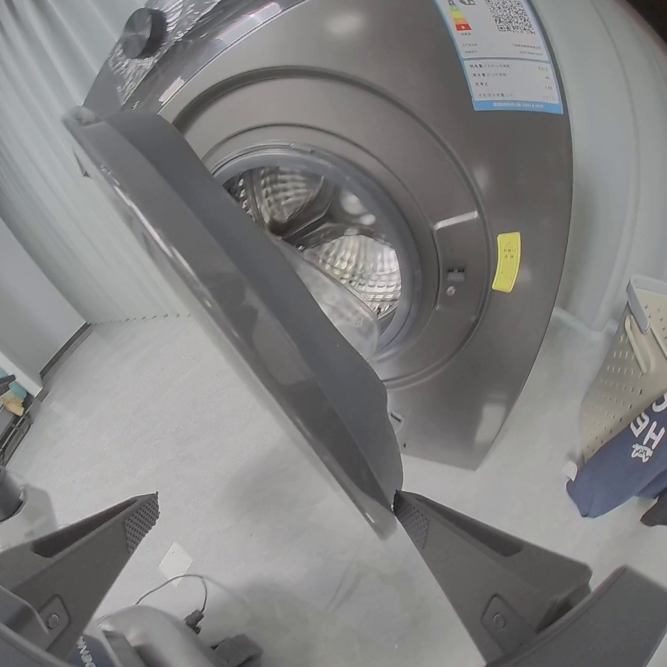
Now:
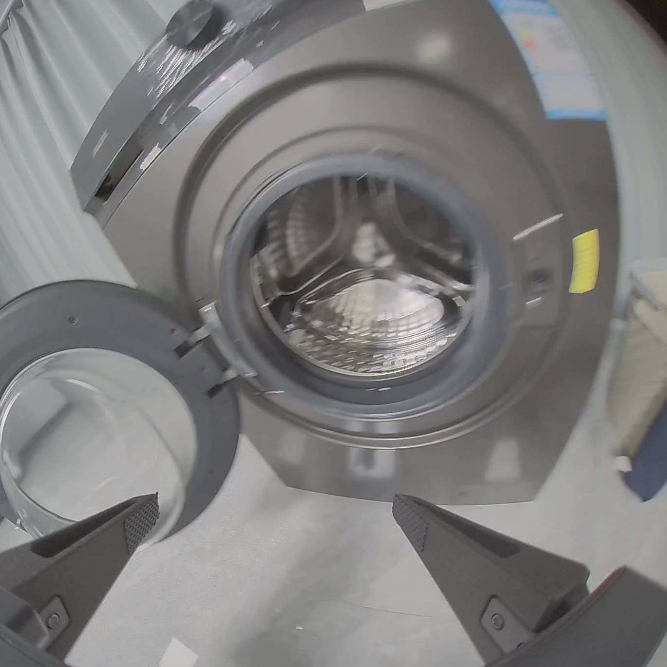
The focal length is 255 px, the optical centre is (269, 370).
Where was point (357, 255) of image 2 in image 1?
[346, 208]
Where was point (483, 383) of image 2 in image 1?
[404, 352]
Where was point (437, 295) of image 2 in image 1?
hidden
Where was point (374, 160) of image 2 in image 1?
[293, 154]
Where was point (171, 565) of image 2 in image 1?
[167, 468]
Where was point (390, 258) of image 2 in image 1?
[372, 215]
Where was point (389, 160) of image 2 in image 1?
[307, 154]
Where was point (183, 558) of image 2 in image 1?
[177, 462]
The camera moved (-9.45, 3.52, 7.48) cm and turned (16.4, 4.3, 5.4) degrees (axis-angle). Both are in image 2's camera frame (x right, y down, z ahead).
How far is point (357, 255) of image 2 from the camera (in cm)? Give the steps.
Same point in image 1: (346, 208)
Lens distortion: too large to triangulate
Depth by eye ~ 48.6 cm
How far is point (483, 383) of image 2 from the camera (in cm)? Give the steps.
Same point in image 1: (404, 352)
Lens distortion: too large to triangulate
Depth by eye ~ 24.0 cm
